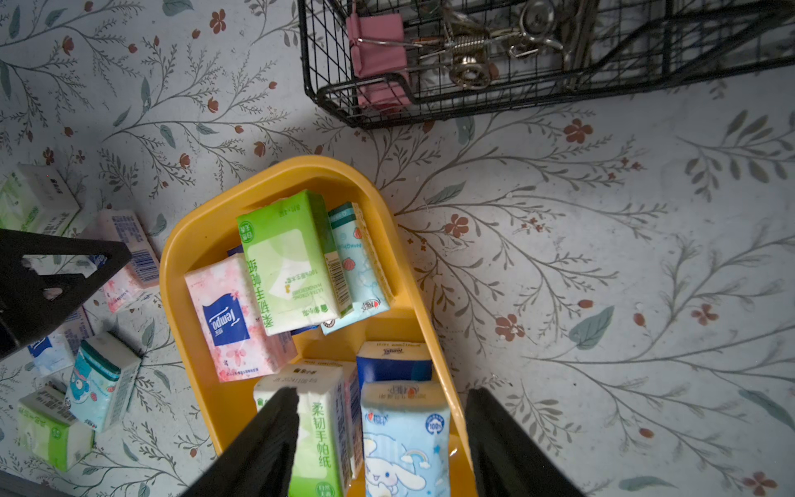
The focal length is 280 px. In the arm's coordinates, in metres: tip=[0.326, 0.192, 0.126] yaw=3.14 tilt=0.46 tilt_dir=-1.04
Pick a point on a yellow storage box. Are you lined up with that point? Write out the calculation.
Yellow storage box: pixel (172, 266)
Going straight down, the gripper lands at: (426, 301)
Gap right in the picture: about -0.165 m
Gap up in the picture: about 0.028 m
Picture right, in the arm's axes = (cos(yaw), sin(yaw)) = (cos(3.14), sin(3.14)) = (-1.000, 0.002)
Picture up, in the arm's axes = (-sin(yaw), cos(yaw)) = (-0.002, -1.000)
Move = gap right * picture right + gap up * picture up = -0.165 * (-1.000, 0.002) + 0.028 * (-0.002, -1.000) = (0.165, -0.028) m
New position = tip + move = (0.326, 0.192) + (0.165, -0.028) = (0.491, 0.164) m
Distance to move = sqrt(0.165^2 + (-0.028)^2) = 0.167 m
Lined up (within 0.02 m)? 0.167 >= 0.02, so no
